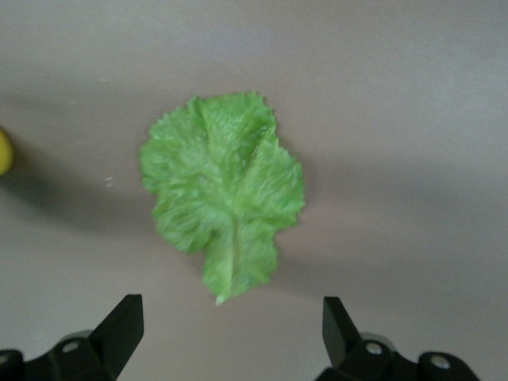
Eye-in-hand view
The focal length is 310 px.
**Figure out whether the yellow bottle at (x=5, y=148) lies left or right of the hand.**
Left

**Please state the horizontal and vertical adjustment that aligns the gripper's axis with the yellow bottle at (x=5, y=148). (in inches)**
7.0 in left and 3.3 in up

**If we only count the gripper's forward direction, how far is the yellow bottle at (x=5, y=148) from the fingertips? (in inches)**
3.0 in

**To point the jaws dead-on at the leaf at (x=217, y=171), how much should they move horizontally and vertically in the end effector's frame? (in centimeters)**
1.5 cm left and 6.8 cm up

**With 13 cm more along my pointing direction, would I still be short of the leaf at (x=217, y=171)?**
No

